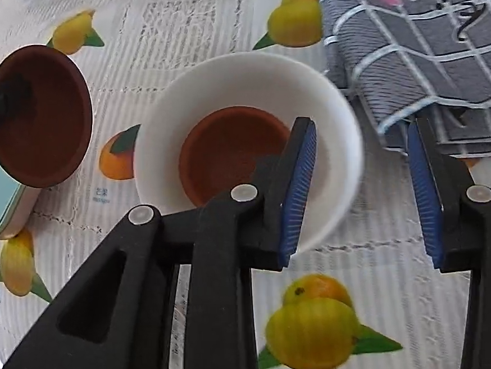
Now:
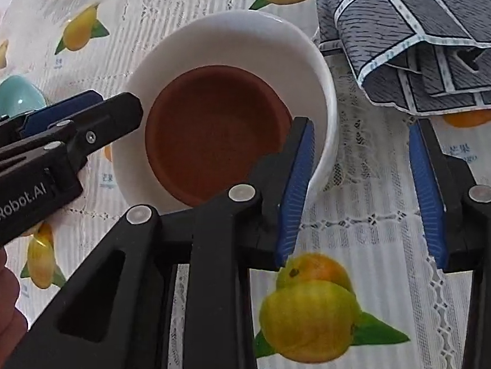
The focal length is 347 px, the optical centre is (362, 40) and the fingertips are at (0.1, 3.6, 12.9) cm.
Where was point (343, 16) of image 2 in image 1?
[365, 72]
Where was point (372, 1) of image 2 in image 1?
[391, 63]
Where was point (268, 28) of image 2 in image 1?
[287, 73]
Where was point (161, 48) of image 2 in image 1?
[184, 81]
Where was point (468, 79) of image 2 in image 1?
[457, 133]
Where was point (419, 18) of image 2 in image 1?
[431, 82]
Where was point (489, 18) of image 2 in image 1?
[477, 83]
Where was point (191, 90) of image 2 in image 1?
[218, 129]
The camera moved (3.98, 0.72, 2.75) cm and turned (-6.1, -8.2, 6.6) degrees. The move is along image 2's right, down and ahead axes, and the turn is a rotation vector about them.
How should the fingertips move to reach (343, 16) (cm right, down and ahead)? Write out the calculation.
In image 1: (365, 72)
Lens distortion: small
Without the rotation = (365, 72) rotated by (6.1, 8.2, -6.6) degrees = (416, 32)
Shift in x = 416 - 343 = 73 px
Pixels from centre = 416 - 362 = 54 px
Depth = (focal length * move right - pixels from centre * move ahead) / shift = (347 * 3.98 - 54 * 2.75) / 73 = (1381.06 - 148.5) / 73 = 1232.56 / 73 = 16.9 cm
Right of the camera = (x - centre x) * depth / focal length = (343 - 362) * 16.9 / 347 = -0.9 cm
Down from the camera = (y - centre y) * depth / focal length = (16 - 40) * 16.9 / 347 = -1.2 cm
Offset = (right, down, depth) - fingertips = (-0.9, -1.2, 16.9) - (0.1, 3.6, 12.9) = (-1.0, -4.8, 4.0) cm
Between the fingers? no
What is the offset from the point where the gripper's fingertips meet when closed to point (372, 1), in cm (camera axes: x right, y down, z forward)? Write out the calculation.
In image 1: (391, 63)
Lens distortion: small
Without the rotation = (391, 63) rotated by (6.1, 8.2, -6.6) degrees = (442, 20)
Shift in x = 442 - 372 = 70 px
Pixels from centre = 442 - 362 = 80 px
Depth = (focal length * move right - pixels from centre * move ahead) / shift = (347 * 3.98 - 80 * 2.75) / 70 = (1381.06 - 220) / 70 = 1161.06 / 70 = 16.6 cm
Right of the camera = (x - centre x) * depth / focal length = (372 - 362) * 16.6 / 347 = 0.5 cm
Down from the camera = (y - centre y) * depth / focal length = (1 - 40) * 16.6 / 347 = -1.9 cm
Offset = (right, down, depth) - fingertips = (0.5, -1.9, 16.6) - (0.1, 3.6, 12.9) = (0.4, -5.5, 3.7) cm
Between the fingers? no
